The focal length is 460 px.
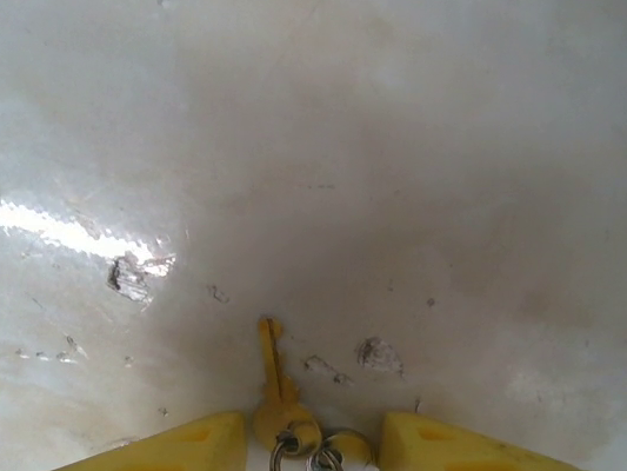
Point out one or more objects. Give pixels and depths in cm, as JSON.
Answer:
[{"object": "small brass-coloured key", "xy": [275, 383], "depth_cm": 8.5}]

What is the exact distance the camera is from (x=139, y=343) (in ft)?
0.277

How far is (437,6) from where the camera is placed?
0.221ft

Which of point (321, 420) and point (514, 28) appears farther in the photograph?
point (321, 420)

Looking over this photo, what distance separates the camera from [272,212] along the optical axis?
77 millimetres

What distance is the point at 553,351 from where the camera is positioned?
3.30 inches

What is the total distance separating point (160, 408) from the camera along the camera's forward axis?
0.089 metres

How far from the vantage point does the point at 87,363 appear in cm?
8.6

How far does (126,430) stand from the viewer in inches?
3.56

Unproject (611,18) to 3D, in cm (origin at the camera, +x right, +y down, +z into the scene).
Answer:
(4.3, -3.1, 6.7)

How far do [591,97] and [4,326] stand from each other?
107 millimetres

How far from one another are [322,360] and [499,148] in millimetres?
47

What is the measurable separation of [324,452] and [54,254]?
6.2 centimetres

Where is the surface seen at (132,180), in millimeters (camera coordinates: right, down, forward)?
(-29, -9, 75)

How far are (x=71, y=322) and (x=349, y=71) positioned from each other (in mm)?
65

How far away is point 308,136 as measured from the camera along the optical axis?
0.073 metres
